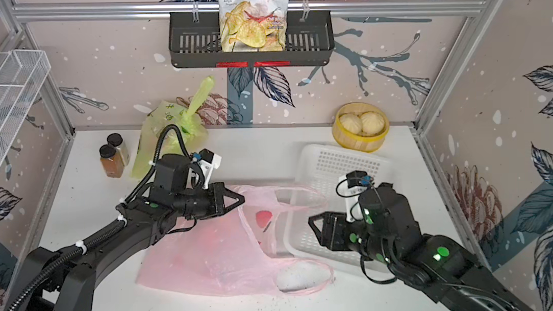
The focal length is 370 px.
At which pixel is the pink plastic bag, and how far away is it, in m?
(228, 252), 0.875 m
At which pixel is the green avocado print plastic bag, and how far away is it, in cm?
(166, 113), 98.5 cm
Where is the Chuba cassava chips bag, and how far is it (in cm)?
(253, 14), 86.7 cm
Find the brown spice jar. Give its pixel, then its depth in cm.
(112, 163), 105.8 cm
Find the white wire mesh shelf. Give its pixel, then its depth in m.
(22, 70), 0.943 m
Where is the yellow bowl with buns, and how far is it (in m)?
(358, 126), 1.152 m
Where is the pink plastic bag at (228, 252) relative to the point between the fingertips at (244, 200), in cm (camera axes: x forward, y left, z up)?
3.4, 3.4, -12.4
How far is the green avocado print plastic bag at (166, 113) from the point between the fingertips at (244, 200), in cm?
32.8
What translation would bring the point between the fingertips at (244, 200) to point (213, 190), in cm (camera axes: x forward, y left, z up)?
-8.0, 6.7, 3.0
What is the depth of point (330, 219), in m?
0.665
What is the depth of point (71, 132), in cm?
125.8
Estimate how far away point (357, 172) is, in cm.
67.7
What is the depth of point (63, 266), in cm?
47.6
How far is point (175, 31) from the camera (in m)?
0.954
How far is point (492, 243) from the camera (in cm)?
96.1
